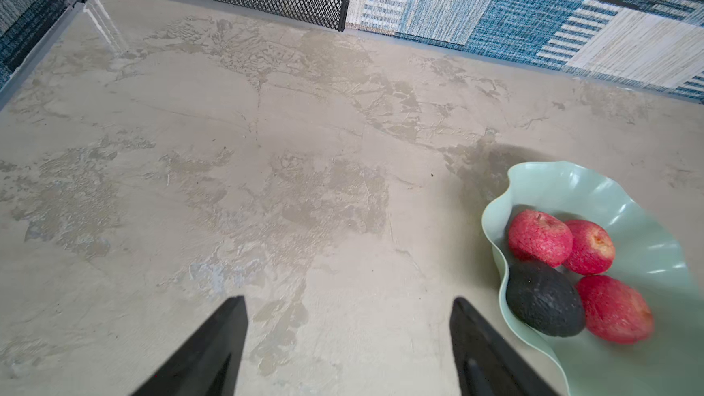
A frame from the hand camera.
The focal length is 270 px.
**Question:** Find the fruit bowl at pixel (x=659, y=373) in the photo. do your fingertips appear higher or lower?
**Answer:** higher

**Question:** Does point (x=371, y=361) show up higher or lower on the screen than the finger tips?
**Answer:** lower

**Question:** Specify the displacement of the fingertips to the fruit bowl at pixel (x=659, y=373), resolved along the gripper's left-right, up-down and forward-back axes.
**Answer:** 0.286 meters right, then 0.186 meters down, then 0.075 meters forward

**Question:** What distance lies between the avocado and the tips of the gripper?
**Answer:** about 0.233 meters

